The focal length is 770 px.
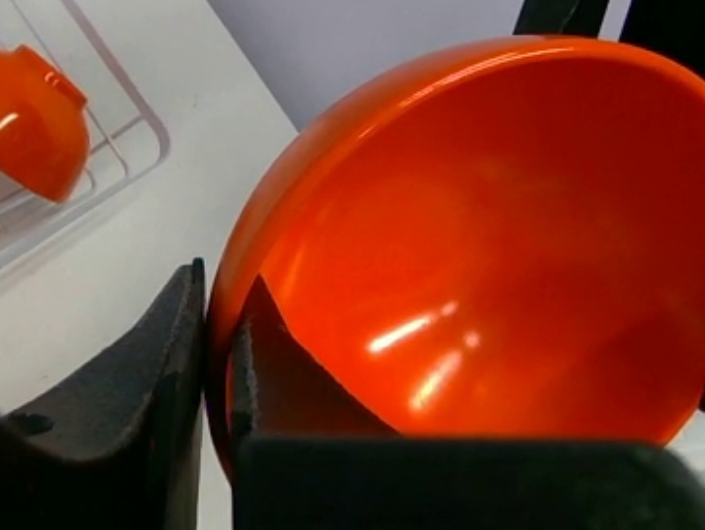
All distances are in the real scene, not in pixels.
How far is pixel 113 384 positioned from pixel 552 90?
4.16 inches

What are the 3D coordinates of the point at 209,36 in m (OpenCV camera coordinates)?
(-0.147, -0.236, 0.759)

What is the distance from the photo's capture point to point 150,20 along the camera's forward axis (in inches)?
27.32

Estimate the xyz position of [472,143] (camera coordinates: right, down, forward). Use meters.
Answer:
(0.026, -0.027, 0.172)

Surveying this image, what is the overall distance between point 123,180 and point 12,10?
16.1 cm

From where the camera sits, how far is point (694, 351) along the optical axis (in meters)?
0.177

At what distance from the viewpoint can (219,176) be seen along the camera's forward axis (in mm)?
690

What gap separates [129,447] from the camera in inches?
2.49

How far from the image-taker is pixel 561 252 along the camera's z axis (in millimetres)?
188

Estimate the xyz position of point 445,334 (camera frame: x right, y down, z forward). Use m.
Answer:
(0.022, 0.017, 0.194)

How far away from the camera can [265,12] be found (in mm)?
808

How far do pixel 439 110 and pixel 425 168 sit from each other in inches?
0.76

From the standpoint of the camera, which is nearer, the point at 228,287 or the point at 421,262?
the point at 228,287

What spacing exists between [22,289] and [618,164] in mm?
422

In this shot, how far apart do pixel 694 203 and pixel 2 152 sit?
1.152 feet

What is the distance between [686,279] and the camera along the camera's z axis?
17.8 cm

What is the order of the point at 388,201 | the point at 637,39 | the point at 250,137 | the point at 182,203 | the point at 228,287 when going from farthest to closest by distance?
the point at 250,137, the point at 182,203, the point at 637,39, the point at 388,201, the point at 228,287

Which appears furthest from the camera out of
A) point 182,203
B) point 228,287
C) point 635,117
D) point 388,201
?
point 182,203

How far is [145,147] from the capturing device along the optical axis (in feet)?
2.058

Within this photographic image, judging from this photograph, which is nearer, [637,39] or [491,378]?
[491,378]

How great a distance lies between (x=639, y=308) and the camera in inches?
7.27

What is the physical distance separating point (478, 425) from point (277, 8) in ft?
2.284

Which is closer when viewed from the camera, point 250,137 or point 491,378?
point 491,378
